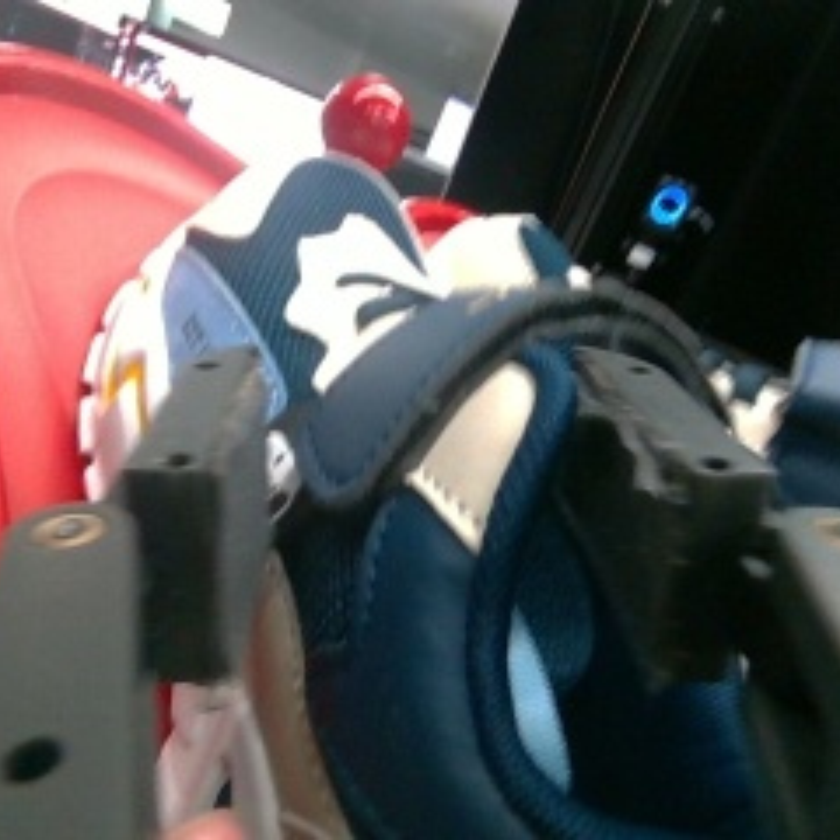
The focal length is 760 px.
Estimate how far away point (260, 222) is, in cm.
17.0
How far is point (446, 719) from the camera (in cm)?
9.7
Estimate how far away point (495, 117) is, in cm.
146.1
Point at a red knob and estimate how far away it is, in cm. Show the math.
Position in the image: (365, 113)
Opposite edges: (324, 101), (409, 134)
Size in the image = sqrt((409 - 324)^2 + (134 - 101)^2) = 91 px
Actual size: about 3.2 cm
Distance = focal length * actual size / size in the image = 760 * 3.2 / 91 = 26.7 cm
